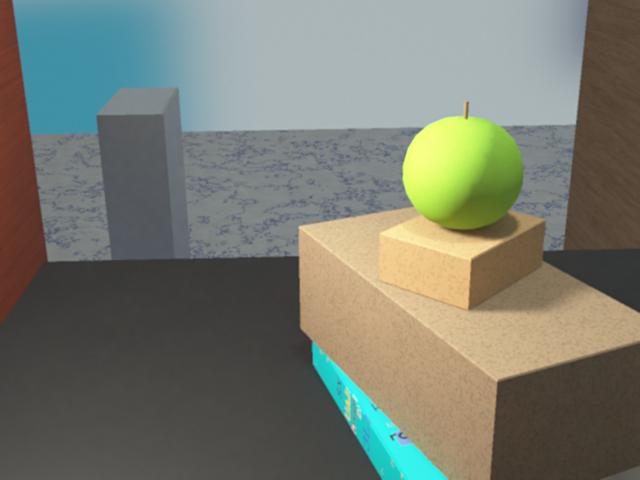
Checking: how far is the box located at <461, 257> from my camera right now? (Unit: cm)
47 cm
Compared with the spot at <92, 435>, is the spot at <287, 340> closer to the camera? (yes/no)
no
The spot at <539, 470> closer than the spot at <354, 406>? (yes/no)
yes
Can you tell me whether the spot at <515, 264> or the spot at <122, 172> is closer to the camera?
the spot at <515, 264>
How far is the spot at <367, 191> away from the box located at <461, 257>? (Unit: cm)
310 cm
